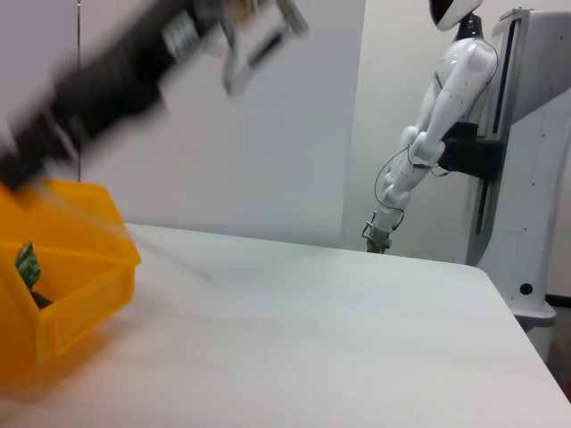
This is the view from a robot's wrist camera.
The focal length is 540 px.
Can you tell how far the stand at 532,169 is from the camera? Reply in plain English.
The estimated depth of the stand at 532,169 from the camera is 184.5cm.
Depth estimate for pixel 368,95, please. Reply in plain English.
In this image, the depth of pixel 368,95 is roughly 257.1cm.
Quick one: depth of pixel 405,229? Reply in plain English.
The z-distance from the camera to pixel 405,229 is 262.2cm.
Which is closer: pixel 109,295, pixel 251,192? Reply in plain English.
Of pixel 109,295 and pixel 251,192, the lower depth value goes to pixel 109,295.
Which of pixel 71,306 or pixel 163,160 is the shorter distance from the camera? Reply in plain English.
Weighing pixel 71,306 against pixel 163,160 for camera distance, the nearer is pixel 71,306.
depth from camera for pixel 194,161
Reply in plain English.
The camera is separated from pixel 194,161 by 80.4cm.
